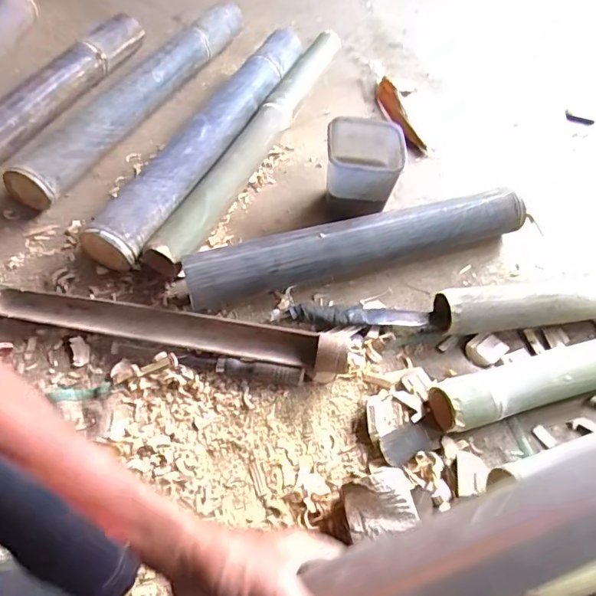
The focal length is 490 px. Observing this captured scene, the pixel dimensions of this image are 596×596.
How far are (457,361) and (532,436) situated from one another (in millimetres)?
123

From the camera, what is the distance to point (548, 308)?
639 millimetres

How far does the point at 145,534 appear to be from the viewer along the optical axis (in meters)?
0.330

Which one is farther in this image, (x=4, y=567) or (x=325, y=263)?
(x=325, y=263)

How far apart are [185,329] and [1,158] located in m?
0.437

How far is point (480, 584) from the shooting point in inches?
13.16

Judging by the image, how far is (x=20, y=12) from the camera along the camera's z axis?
88.3 centimetres

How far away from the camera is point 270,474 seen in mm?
550

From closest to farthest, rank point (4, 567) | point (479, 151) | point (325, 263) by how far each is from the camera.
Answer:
point (4, 567), point (325, 263), point (479, 151)

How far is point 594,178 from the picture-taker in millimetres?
841

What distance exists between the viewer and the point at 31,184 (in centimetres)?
71.1

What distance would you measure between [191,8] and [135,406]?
84.8cm

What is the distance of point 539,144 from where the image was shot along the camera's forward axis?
88.6 centimetres

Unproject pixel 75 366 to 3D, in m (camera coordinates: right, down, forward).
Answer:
(-0.280, 0.086, 0.611)

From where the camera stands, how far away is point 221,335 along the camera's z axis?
62.2cm

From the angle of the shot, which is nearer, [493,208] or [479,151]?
[493,208]

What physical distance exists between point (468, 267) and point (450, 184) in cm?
16.3

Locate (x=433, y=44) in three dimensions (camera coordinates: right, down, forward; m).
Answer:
(0.286, -0.535, 1.029)

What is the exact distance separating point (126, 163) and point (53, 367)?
0.367 metres

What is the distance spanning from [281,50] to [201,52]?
5.81 inches

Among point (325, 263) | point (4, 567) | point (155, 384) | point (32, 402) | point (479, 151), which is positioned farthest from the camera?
point (479, 151)

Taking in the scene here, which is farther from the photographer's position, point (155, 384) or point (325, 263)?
point (325, 263)

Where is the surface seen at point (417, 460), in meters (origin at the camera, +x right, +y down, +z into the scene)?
(0.136, 0.186, 0.557)
